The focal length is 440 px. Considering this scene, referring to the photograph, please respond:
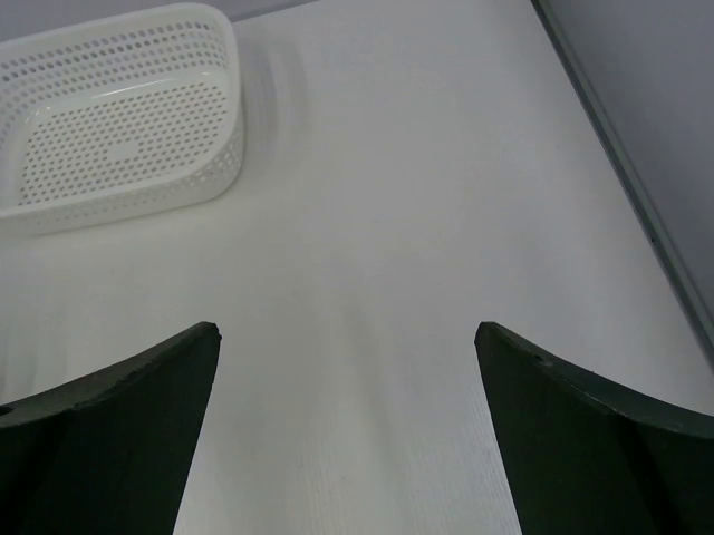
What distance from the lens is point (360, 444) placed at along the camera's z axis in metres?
0.388

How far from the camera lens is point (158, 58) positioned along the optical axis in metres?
0.537

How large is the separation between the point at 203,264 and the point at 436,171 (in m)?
0.271

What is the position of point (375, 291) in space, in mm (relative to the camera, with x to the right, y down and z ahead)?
(18, 20, 434)

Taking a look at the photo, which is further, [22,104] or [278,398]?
[22,104]

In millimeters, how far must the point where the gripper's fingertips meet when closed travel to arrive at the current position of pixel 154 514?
74

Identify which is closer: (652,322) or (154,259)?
(652,322)

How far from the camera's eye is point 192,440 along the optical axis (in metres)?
0.126

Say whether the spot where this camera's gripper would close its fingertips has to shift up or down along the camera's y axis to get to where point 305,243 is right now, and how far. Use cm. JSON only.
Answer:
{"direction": "up", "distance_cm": 4.9}

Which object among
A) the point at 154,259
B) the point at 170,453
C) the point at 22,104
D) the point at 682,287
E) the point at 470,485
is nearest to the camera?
the point at 170,453

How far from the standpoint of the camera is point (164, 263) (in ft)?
1.556

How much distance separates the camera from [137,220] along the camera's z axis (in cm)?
49.8

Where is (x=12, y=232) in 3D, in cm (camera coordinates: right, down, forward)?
(-38.6, -4.4, 48.4)

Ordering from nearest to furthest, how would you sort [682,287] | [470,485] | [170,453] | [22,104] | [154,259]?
[170,453] → [470,485] → [682,287] → [154,259] → [22,104]

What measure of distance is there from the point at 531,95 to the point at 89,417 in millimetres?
533

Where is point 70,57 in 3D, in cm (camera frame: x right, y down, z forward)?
(-34.7, -25.9, 52.3)

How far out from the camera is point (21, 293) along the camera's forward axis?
0.485 metres

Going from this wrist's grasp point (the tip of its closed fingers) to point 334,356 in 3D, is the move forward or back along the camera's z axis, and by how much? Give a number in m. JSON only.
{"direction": "forward", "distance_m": 0.268}

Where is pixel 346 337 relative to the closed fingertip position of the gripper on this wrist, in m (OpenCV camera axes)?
(-0.006, 0.043, 0.273)

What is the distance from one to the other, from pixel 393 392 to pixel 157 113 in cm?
44.5

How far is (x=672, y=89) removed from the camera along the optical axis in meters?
0.398

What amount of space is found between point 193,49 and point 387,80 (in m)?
0.240

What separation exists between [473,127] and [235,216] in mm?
282

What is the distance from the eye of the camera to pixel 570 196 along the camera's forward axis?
0.444m

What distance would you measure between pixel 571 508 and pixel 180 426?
3.73 inches

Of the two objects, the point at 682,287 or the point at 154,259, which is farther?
the point at 154,259

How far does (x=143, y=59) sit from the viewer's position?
1.754ft
